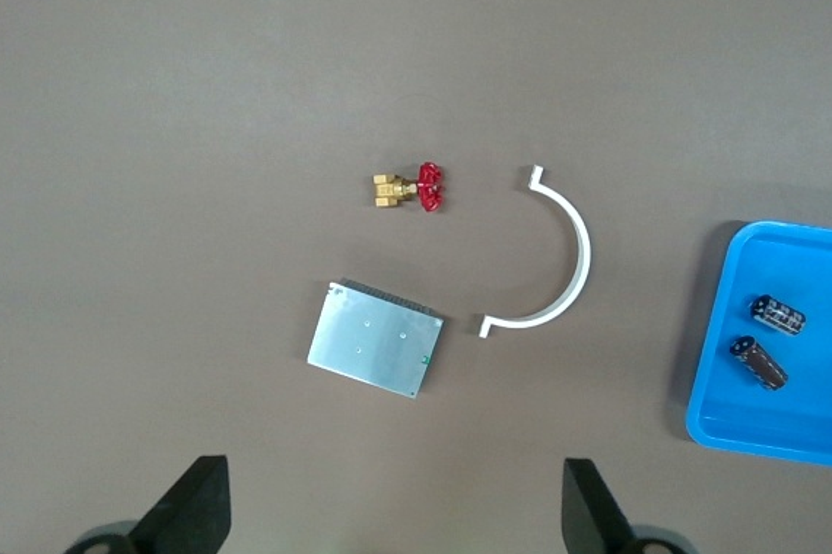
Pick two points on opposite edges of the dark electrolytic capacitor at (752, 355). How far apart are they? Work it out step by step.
Actual size ≈ 6.9 cm
Edges: (736, 340), (782, 385)
Apparent size = √((782 - 736)² + (385 - 340)²) = 64 px
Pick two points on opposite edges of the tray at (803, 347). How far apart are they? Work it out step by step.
Actual size ≈ 26.3 cm
Edges: (787, 458), (821, 229)
Apparent size = √((821 - 787)² + (458 - 229)²) = 232 px
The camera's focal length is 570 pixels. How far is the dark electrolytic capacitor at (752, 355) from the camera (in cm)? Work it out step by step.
Distance from the camera = focal length × actual size / apparent size = 570 × 6.9 / 64 = 61.5 cm
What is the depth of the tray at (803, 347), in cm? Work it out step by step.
Distance from the camera = focal length × actual size / apparent size = 570 × 26.3 / 232 = 64.6 cm
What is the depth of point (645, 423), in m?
0.671
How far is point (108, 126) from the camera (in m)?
0.633
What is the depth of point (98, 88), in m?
0.626
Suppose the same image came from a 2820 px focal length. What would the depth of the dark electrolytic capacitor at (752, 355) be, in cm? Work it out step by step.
Distance from the camera = focal length × actual size / apparent size = 2820 × 6.9 / 64 = 304.0 cm
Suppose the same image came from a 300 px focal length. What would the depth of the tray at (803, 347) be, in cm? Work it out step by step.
Distance from the camera = focal length × actual size / apparent size = 300 × 26.3 / 232 = 34.0 cm
